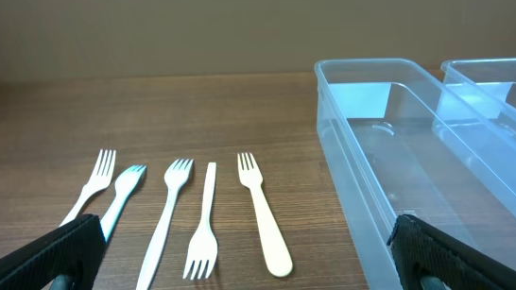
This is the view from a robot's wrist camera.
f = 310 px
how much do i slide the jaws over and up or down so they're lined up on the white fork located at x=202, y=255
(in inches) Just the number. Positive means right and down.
-1.7, 6.2
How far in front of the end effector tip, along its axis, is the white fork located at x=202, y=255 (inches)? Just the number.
4.8
